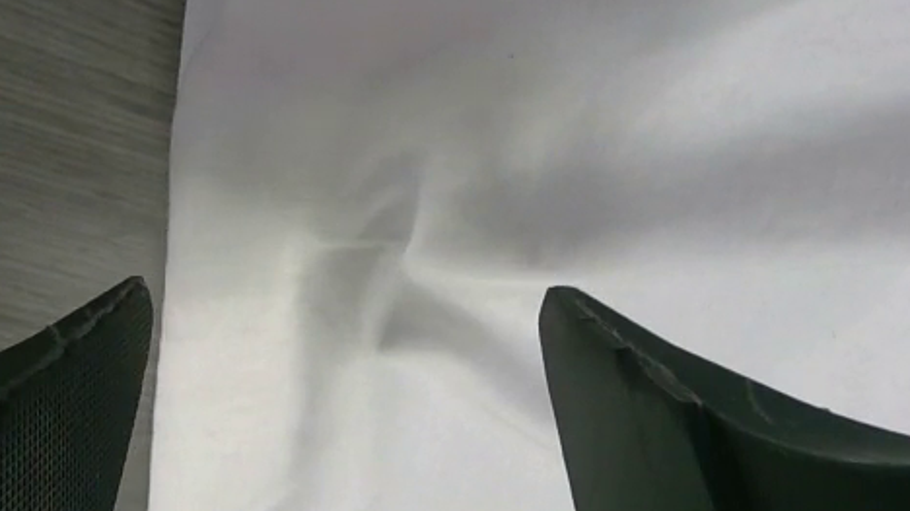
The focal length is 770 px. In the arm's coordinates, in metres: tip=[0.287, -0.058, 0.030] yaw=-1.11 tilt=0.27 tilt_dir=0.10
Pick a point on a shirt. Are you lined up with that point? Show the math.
Shirt: at (621, 24)
Spot straight below the gripper: (343, 233)
Offset right in the picture ≈ 0.051 m
Offset up in the picture ≈ 0.047 m
Picture right, in the arm's axes = (cos(yaw), sin(yaw)) = (cos(-1.11), sin(-1.11)) = (0.445, -0.896)
Picture up, in the arm's axes = (-sin(yaw), cos(yaw)) = (0.896, 0.445)
Move = offset right × picture right + offset up × picture up = 0.051 × (0.445, -0.896) + 0.047 × (0.896, 0.445) = (0.065, -0.025) m
Goal = tip + move = (0.287, -0.058) + (0.065, -0.025) = (0.352, -0.083) m
Length of the move = √(0.065² + (-0.025)²) = 0.070 m
Lined up (within 0.02 m)? 0.070 ≥ 0.02, so no
